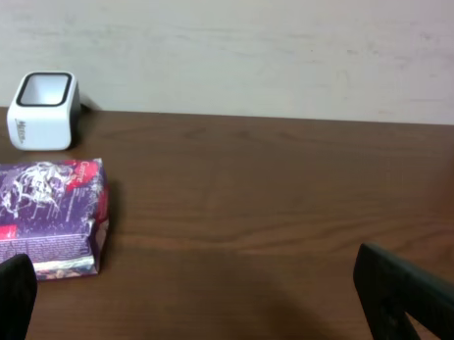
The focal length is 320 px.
<question>Is the purple box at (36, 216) less than 0.1 metres from where the fingers end? True or false?</question>
<answer>False</answer>
